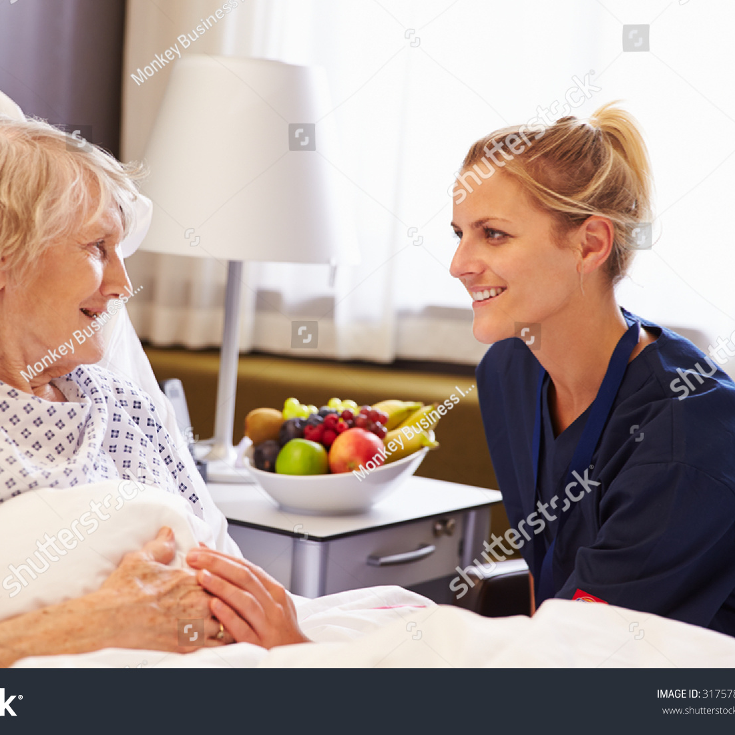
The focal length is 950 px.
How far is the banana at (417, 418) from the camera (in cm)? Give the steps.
Edge pixels: (395, 429), (435, 405)
True size ~ 8.6 cm
Apparent size = sqrt((435 - 395)**2 + (429 - 405)**2) = 47 px
Distance = focal length * true size / apparent size = 950 * 8.6 / 47 = 173.8 cm
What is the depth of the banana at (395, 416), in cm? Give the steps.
Edge pixels: (387, 428), (422, 403)
True size ~ 8.3 cm
Apparent size = sqrt((422 - 387)**2 + (428 - 403)**2) = 43 px
Distance = focal length * true size / apparent size = 950 * 8.3 / 43 = 183.4 cm
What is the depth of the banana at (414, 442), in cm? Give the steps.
Edge pixels: (384, 448), (434, 432)
True size ~ 9.3 cm
Apparent size = sqrt((434 - 384)**2 + (448 - 432)**2) = 52 px
Distance = focal length * true size / apparent size = 950 * 9.3 / 52 = 169.9 cm
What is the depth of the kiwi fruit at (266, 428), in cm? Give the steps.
Edge pixels: (244, 420), (284, 420)
True size ~ 7.3 cm
Apparent size = 284 - 244 = 40 px
Distance = focal length * true size / apparent size = 950 * 7.3 / 40 = 173.4 cm
